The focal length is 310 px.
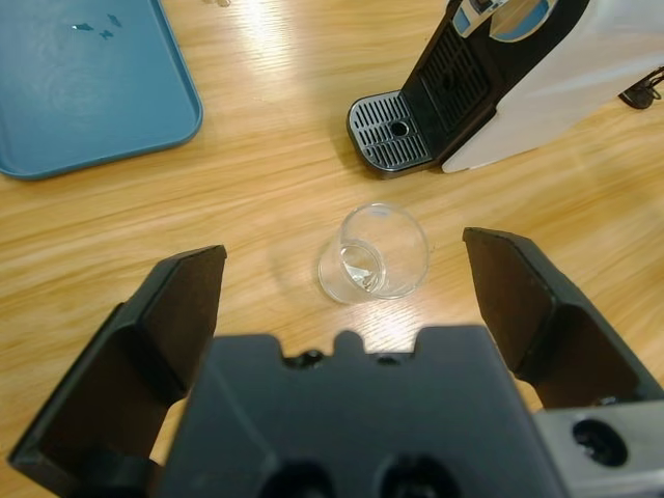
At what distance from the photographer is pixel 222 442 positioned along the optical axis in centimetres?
4.3

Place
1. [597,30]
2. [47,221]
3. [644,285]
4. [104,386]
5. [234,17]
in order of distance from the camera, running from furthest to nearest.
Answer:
[644,285] > [234,17] > [47,221] > [597,30] > [104,386]

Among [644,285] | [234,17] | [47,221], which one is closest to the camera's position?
[47,221]

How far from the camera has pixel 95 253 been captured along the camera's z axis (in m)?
0.24

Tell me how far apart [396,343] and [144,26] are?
1.272 feet

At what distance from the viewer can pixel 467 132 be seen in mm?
280

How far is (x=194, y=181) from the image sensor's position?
0.28m

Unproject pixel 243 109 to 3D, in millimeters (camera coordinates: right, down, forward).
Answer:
(-94, -156, 301)

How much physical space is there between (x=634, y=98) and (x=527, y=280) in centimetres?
64.4

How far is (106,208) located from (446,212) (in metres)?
0.32

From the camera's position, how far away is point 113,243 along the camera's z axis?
24.7 centimetres

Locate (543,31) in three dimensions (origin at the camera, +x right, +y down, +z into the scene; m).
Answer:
(0.127, -0.148, 0.187)

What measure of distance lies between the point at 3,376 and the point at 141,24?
0.32 metres

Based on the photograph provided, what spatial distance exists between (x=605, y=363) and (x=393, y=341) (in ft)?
0.77

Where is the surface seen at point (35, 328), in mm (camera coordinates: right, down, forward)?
(-223, 44, 221)

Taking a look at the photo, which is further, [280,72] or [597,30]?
[280,72]

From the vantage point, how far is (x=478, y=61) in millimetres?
235

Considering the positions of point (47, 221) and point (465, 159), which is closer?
point (47, 221)

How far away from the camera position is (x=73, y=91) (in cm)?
25.9

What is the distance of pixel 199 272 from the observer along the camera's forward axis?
10.0 cm

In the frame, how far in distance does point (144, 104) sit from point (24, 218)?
0.444ft

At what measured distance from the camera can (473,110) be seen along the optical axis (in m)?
0.26

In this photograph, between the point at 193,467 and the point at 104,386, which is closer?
the point at 193,467
